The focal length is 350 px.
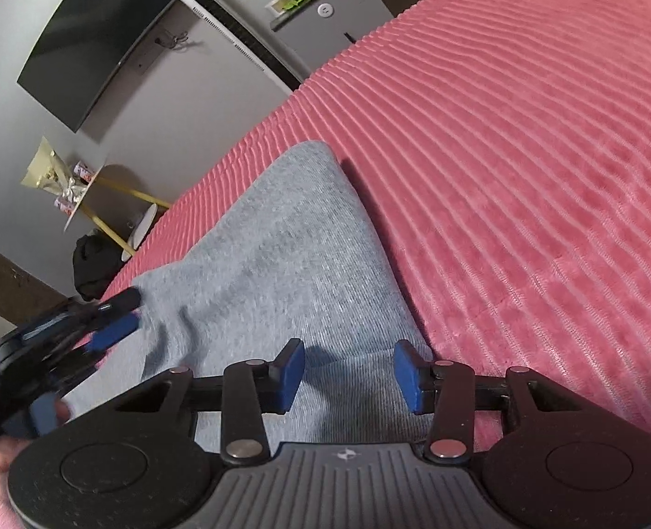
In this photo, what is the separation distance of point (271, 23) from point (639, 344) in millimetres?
1629

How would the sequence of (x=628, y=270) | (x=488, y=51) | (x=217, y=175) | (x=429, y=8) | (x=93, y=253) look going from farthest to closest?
(x=93, y=253), (x=217, y=175), (x=429, y=8), (x=488, y=51), (x=628, y=270)

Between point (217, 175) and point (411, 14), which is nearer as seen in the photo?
point (411, 14)

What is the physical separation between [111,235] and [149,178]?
1.537 ft

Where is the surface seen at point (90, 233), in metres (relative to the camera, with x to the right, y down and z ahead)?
(-1.608, -0.208, 1.950)

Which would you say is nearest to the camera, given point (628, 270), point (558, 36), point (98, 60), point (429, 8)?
point (628, 270)

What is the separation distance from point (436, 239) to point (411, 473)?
0.163 metres

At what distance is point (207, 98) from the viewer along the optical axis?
5.465ft

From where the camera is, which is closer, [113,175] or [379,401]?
[379,401]

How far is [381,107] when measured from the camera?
0.317 meters

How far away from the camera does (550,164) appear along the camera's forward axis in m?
0.167

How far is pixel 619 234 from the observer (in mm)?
123

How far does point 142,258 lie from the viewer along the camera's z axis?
2.032ft

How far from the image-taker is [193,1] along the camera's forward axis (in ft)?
3.484

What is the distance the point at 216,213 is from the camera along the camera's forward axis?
0.458 metres

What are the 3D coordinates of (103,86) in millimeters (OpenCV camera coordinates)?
(-1183, -930, 1359)

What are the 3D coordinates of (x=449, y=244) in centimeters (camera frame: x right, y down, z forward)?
(7.2, -1.2, 19.0)

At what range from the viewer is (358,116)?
0.338m

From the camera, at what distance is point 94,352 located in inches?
10.11

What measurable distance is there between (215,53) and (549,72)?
1.782 meters

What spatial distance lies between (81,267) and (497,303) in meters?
2.270

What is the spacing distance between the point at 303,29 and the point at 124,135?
1234mm
